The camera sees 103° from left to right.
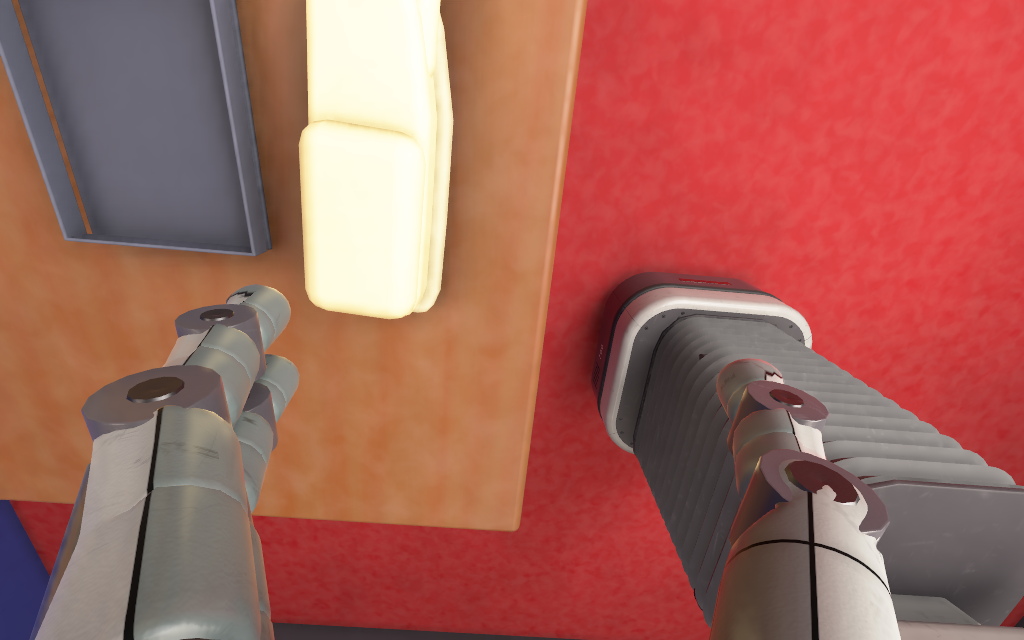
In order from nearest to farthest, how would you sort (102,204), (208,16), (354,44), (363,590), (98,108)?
(354,44) → (208,16) → (98,108) → (102,204) → (363,590)

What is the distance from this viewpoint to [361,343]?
1.272 feet

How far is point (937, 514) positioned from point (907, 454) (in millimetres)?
79

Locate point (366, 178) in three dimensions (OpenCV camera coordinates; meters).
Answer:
(-0.091, -0.088, 0.253)

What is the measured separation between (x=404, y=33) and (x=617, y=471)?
1.505m

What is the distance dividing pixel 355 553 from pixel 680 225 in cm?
172.7

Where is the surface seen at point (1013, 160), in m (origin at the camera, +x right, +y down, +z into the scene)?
(1.318, -0.419, 1.066)

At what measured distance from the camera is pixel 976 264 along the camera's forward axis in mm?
1175

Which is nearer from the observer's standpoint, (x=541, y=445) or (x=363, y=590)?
(x=541, y=445)

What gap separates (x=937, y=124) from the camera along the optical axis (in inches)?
40.65

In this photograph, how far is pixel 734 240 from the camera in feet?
3.772

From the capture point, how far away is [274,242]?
1.147 ft

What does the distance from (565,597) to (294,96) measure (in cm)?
203.7

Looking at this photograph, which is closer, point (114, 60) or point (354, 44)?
point (354, 44)

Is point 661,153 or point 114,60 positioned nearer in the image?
point 114,60

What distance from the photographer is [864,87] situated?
100.1cm

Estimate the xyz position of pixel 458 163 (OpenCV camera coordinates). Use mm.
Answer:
(-43, -125, 324)

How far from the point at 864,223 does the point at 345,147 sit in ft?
4.618

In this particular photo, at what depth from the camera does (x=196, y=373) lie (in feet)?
0.236

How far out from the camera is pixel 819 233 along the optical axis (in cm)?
114.1

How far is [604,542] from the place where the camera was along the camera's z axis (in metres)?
1.626

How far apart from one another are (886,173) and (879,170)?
23mm

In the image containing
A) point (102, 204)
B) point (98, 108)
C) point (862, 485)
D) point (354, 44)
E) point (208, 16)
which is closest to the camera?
point (862, 485)
